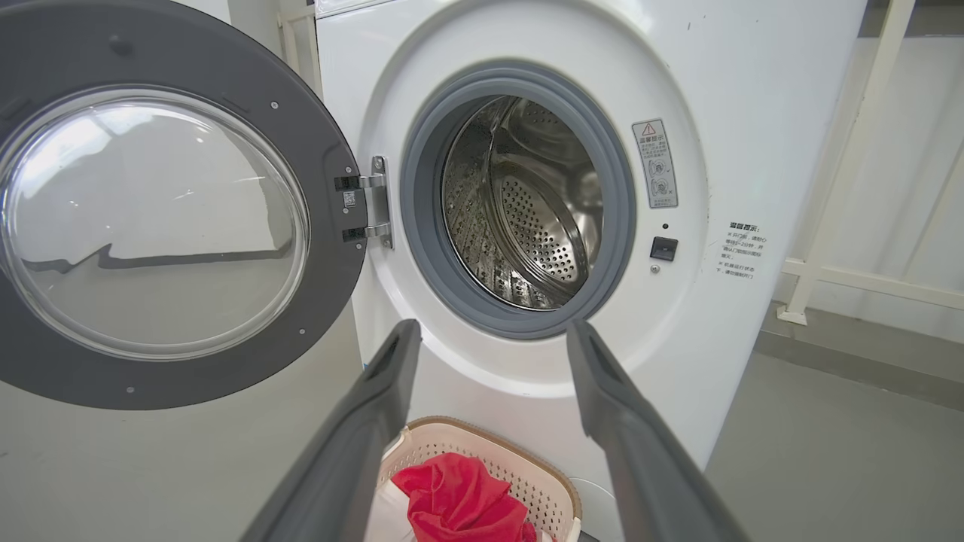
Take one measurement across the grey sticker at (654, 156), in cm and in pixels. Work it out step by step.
Physical size ≈ 8.3 cm
Edges: (647, 121), (666, 208)
Size in the image = √((666 − 647)² + (208 − 121)²) = 89 px
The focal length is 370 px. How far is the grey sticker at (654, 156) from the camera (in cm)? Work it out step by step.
Depth = focal length × physical size / size in the image = 370 × 8.3 / 89 = 34.5 cm
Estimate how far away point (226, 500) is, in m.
0.628
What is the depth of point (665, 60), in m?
0.302
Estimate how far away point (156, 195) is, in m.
0.390
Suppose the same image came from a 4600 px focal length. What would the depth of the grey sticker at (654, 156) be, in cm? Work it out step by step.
Depth = focal length × physical size / size in the image = 4600 × 8.3 / 89 = 429.0 cm
